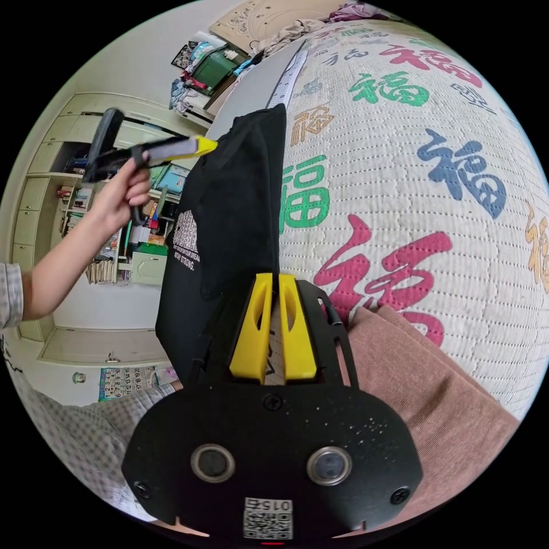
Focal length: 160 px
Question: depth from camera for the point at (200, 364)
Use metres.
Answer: ~0.060 m

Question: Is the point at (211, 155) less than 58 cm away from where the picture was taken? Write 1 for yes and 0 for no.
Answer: 1

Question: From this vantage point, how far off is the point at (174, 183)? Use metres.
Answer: ~1.684 m

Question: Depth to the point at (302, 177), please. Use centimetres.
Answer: ~15.4 cm

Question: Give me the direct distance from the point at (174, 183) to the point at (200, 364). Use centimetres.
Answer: ~247.1 cm

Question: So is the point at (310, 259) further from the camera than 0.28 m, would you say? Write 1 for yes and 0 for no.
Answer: 0

